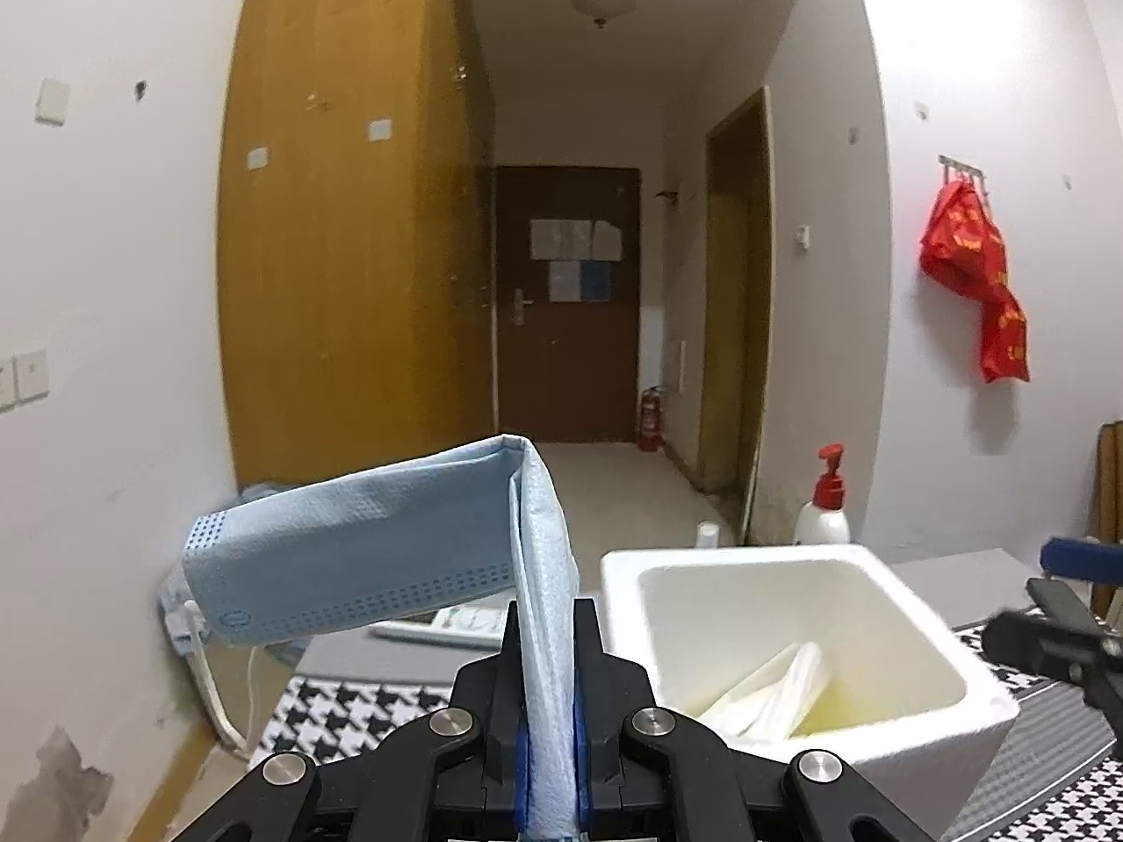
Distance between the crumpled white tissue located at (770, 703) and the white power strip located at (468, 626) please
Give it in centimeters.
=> 29.2 cm.
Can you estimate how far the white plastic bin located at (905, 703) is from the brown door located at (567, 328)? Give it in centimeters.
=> 379.5 cm.
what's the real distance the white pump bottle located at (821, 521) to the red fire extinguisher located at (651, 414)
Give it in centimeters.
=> 351.5 cm.
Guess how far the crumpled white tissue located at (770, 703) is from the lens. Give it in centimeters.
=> 29.5 cm.
